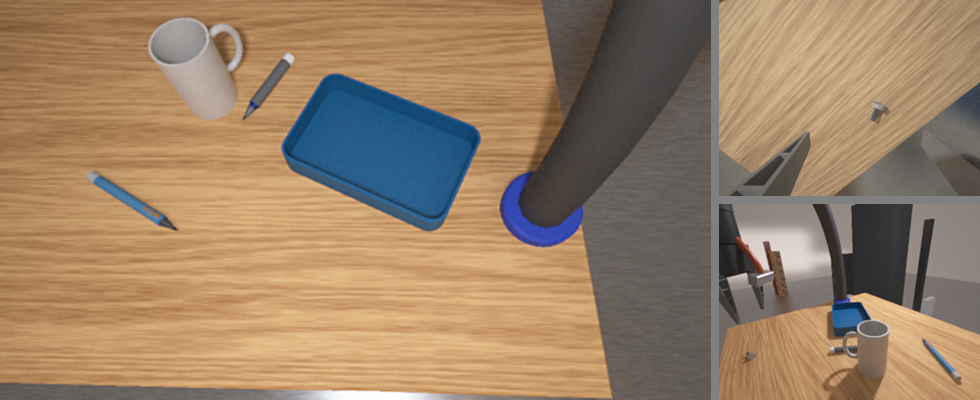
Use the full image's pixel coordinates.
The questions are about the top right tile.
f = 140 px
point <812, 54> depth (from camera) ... 0.199 m
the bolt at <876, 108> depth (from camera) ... 0.202 m
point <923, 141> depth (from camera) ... 0.092 m
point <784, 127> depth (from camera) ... 0.230 m
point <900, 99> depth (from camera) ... 0.210 m
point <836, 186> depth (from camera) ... 0.255 m
